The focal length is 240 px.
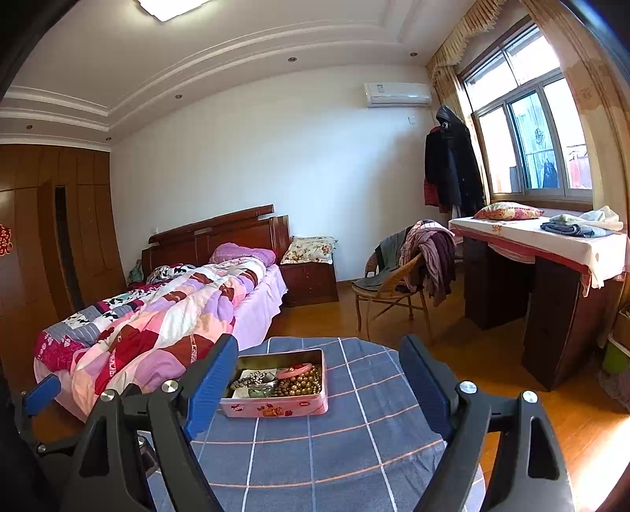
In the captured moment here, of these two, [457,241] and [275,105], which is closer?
[457,241]

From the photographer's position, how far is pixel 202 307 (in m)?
1.058

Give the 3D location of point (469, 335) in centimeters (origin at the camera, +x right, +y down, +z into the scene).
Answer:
(102.9, 43.5, 137.2)

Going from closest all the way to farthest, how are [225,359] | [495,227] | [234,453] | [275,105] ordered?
[225,359], [234,453], [495,227], [275,105]

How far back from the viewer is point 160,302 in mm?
1173

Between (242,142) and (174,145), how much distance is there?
1.022 m

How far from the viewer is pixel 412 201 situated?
2.492 meters

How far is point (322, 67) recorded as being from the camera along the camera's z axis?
2.197 metres

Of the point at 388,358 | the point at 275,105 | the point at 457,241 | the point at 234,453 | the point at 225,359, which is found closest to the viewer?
the point at 225,359

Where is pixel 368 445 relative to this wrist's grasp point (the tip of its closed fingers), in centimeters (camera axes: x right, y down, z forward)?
(7.2, 21.3, 14.7)

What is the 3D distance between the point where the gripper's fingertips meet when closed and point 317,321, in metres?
1.978

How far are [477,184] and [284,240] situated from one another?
198.1cm

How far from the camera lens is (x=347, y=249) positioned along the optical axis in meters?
2.641

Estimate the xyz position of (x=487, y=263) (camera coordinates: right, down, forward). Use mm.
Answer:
(1068, -48, 1253)

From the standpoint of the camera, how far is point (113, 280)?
8.485 feet

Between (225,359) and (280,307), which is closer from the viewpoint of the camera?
(225,359)

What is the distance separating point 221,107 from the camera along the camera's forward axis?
2343mm

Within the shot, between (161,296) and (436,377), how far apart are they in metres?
1.556

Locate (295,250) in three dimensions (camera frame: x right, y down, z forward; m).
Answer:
(-0.221, -0.203, 2.375)

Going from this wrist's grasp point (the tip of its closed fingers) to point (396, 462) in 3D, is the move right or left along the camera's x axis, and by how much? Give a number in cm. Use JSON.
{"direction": "right", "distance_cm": 10.3}

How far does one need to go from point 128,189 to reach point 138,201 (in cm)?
30.0

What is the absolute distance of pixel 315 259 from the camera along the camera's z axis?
7.515 feet

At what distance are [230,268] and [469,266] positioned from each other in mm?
1816

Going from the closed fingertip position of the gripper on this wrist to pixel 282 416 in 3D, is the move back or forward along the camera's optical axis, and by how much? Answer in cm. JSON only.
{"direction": "forward", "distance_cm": 23.6}

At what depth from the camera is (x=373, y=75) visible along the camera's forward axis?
219.1 centimetres

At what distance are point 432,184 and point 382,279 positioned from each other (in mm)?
1285
